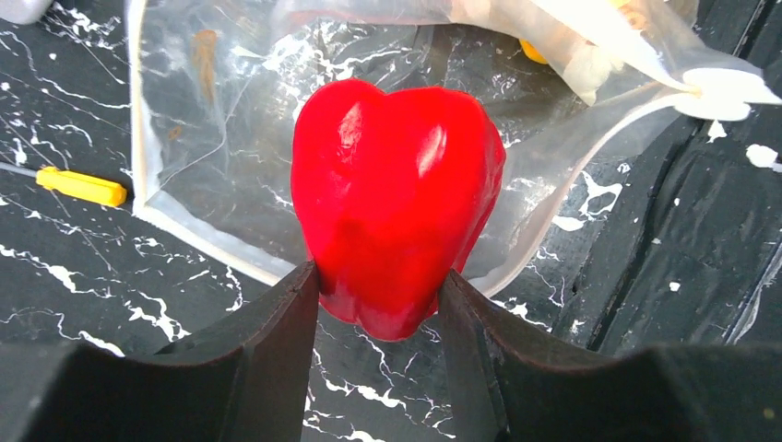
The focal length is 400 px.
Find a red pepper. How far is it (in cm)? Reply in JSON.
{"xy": [396, 184], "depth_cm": 11.1}
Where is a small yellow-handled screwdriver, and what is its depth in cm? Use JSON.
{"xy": [81, 188], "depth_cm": 28.4}
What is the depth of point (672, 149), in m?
0.242
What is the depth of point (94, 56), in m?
0.295
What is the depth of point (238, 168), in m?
0.282
